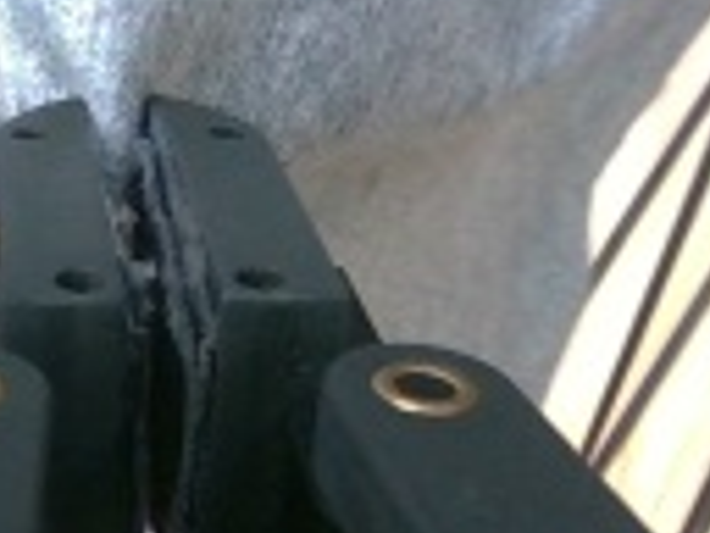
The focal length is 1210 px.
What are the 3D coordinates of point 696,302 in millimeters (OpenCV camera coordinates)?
(102, 11, 418)

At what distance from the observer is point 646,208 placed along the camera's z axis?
0.429 m

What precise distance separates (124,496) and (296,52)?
0.061 meters

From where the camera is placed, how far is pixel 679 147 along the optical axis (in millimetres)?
432

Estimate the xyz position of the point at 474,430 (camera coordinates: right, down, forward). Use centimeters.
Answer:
(0.6, 1.0, 7.6)

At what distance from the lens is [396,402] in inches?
3.08

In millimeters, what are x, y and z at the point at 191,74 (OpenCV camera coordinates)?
(-18, -20, 129)

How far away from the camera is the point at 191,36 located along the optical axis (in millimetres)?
126

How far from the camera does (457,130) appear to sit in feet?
0.523

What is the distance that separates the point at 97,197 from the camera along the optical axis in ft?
0.325

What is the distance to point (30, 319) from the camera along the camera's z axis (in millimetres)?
84

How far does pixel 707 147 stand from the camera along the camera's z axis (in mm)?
429

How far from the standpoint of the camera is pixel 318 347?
88 millimetres
